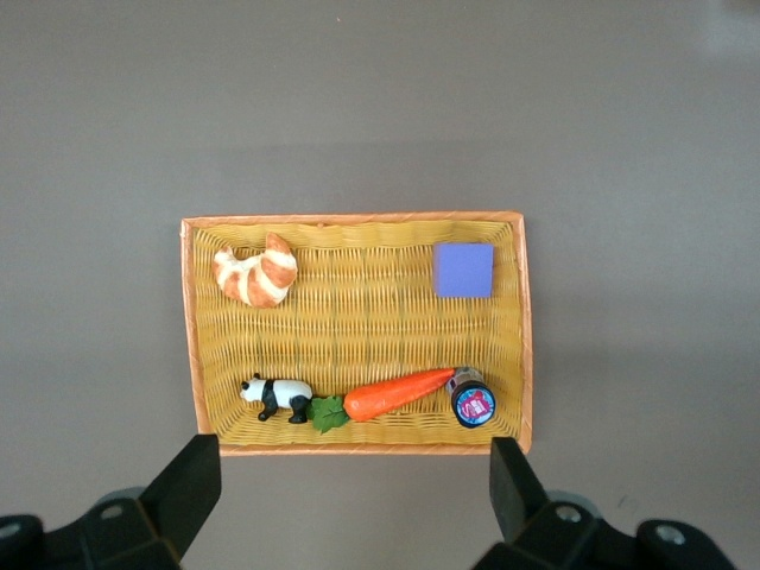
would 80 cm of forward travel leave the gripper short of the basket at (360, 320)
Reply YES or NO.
NO

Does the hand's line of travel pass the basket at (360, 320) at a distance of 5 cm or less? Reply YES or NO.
YES

